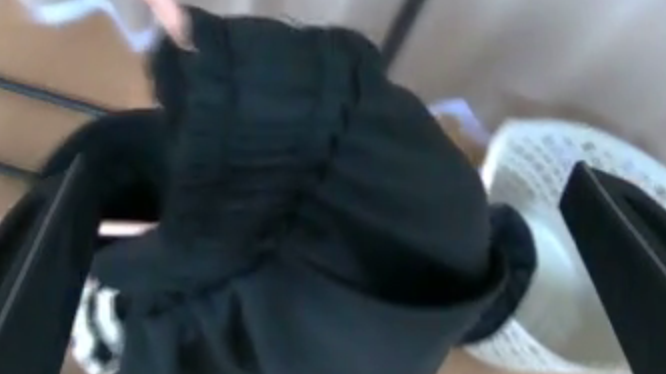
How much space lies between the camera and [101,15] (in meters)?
1.263

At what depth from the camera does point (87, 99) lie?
3.931 ft

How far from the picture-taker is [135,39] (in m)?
1.255

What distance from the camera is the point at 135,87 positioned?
4.043ft

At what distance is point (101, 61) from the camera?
123.0 cm

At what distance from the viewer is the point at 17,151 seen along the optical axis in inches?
44.61

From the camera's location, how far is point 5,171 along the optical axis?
1.106 metres
